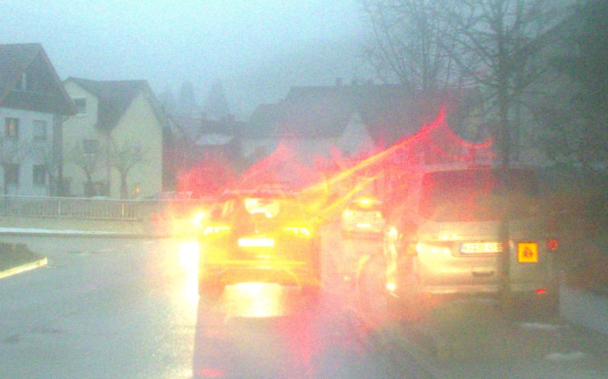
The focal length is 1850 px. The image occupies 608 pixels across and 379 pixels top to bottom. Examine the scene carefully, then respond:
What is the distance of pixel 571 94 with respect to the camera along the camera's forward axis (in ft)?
60.0

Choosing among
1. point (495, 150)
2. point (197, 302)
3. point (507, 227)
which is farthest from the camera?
point (197, 302)

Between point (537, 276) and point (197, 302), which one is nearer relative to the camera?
point (537, 276)

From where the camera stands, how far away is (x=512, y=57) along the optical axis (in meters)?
18.1

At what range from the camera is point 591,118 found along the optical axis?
17253 millimetres

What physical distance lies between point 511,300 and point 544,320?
43cm

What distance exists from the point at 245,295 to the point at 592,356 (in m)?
10.3

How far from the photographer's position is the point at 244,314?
1043 inches

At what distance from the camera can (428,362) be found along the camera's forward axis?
17.3 meters

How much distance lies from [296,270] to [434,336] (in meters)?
7.92

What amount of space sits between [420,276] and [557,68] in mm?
4320

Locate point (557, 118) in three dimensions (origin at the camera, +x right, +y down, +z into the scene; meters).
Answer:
(2.39, -0.66, 17.50)

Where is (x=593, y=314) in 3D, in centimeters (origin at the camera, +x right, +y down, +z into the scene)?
(330, 142, 2123)

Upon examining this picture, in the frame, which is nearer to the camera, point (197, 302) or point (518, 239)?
point (518, 239)

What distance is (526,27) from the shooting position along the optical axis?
1820cm

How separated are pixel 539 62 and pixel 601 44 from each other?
36.1 inches

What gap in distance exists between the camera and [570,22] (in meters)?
16.9

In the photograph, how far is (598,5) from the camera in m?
17.5

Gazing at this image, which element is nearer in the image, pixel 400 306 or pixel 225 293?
pixel 400 306

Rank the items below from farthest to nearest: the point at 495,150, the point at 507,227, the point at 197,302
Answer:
the point at 197,302 > the point at 507,227 > the point at 495,150

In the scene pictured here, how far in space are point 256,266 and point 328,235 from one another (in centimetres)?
113

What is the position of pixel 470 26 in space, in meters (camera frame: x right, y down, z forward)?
(1.64, -1.60, 18.30)

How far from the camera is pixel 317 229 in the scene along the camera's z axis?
26604 mm
